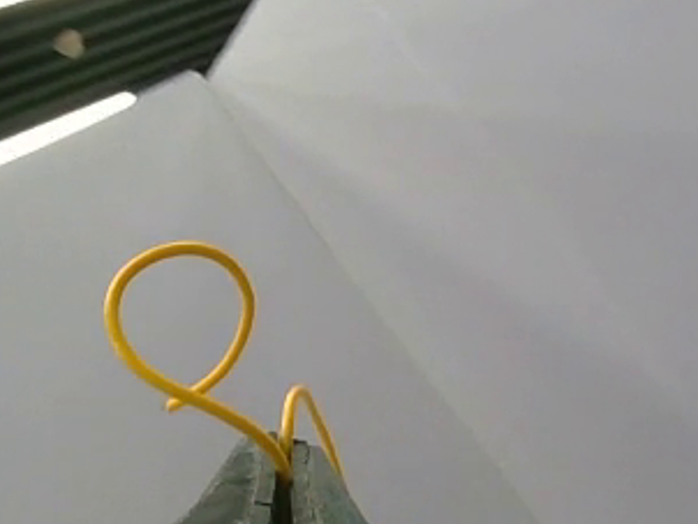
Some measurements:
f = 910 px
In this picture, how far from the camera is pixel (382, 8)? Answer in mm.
I'd say 807 mm.
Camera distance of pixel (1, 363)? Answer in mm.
About 753 mm.
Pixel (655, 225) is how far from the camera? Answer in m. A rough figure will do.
Pixel (655, 225) sits about 0.75 m away.
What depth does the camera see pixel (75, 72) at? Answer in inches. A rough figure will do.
Maybe 131 in.
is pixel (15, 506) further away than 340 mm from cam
yes
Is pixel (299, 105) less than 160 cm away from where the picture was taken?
yes
